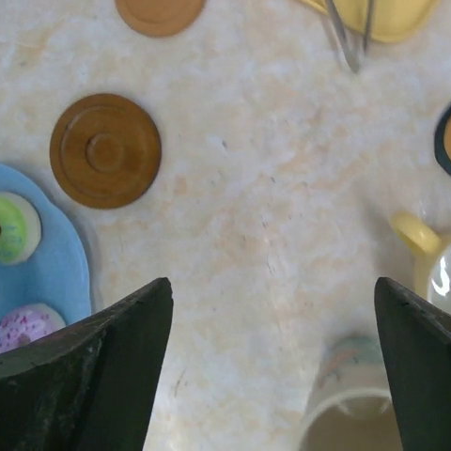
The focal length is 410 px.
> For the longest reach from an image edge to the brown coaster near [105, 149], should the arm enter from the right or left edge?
right
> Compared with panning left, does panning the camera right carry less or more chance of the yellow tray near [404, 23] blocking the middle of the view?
more
